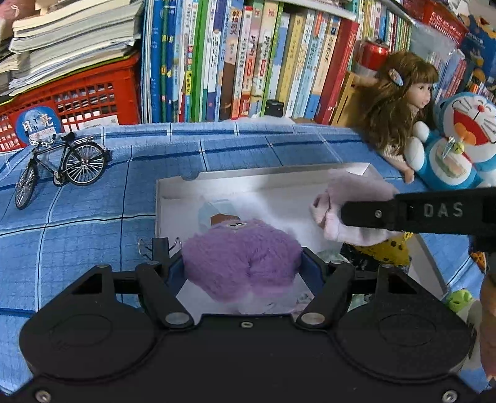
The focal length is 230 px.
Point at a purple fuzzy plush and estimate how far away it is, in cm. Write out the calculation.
Location: (238, 258)
Edge pixels: (184, 267), (301, 251)
Span in the image = √((301 − 184)² + (267 − 251)²) = 118 px
Physical span ≈ 6.7 cm
Depth = focal length × physical span ÷ span in the image = 230 × 6.7 ÷ 118 = 13.1 cm
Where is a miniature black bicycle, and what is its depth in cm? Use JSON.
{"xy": [81, 165], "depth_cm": 26.5}
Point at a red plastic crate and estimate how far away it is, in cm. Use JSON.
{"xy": [102, 91], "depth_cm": 25.8}
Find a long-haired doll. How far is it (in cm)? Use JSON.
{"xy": [396, 98], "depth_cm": 33.7}
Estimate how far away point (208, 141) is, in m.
0.353
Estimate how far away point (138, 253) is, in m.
0.211
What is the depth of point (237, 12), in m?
0.271
